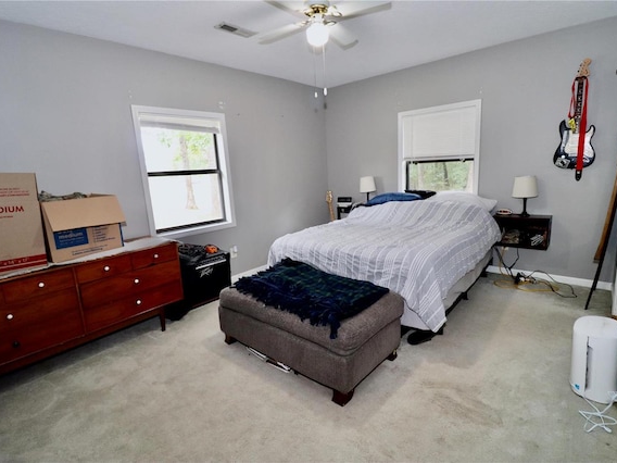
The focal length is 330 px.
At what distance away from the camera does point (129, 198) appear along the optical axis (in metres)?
3.29

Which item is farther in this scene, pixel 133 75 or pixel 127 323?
pixel 133 75

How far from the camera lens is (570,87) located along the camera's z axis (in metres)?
3.31

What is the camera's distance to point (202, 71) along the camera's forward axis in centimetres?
373

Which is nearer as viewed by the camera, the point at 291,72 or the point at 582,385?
the point at 582,385

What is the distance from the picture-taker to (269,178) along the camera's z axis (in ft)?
15.1

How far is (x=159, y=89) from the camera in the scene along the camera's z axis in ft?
11.2

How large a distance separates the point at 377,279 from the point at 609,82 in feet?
9.74

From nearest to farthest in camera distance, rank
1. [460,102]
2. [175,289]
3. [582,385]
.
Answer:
[582,385], [175,289], [460,102]

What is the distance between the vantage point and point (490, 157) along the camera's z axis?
389 centimetres

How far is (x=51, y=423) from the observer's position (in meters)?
1.94

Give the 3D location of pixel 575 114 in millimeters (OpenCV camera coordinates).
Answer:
(2664, -1165, 3305)

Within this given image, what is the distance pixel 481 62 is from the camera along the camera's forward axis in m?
3.77

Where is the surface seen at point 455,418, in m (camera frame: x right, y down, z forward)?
(0.81, 1.03, 1.82)

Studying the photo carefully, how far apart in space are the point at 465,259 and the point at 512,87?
2.17m

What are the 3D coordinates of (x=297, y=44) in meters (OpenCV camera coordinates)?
(-0.11, -1.90, 3.36)

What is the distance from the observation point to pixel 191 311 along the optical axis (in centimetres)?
341

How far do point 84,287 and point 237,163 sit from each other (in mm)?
2298

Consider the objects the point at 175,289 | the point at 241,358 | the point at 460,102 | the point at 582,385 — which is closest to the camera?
the point at 582,385

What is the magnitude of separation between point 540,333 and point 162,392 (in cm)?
285

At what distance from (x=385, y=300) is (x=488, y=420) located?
0.85m

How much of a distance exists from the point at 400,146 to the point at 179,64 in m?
2.89
